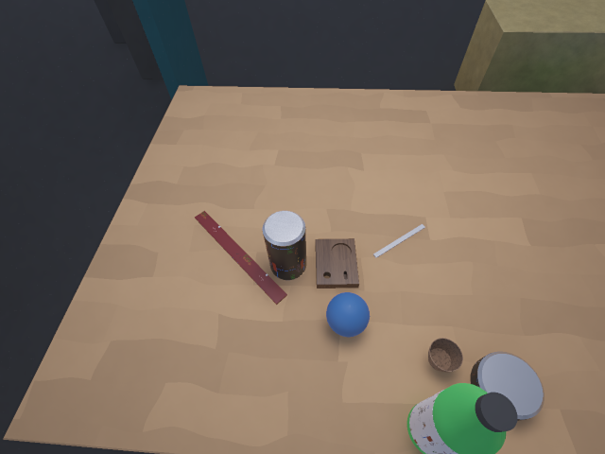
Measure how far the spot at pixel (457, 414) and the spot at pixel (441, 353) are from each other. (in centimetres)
~19 cm
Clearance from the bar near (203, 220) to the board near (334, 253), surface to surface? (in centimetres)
~5 cm
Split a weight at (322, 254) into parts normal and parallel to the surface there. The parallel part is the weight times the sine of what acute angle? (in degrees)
~0 deg
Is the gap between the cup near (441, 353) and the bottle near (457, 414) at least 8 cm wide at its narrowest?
nope
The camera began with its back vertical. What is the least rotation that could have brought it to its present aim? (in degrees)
~55 deg
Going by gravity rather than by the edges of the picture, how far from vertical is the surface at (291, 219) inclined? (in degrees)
~90 deg
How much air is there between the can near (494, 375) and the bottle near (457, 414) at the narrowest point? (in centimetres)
~4 cm
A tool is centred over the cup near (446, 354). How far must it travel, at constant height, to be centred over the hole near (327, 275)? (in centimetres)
~21 cm
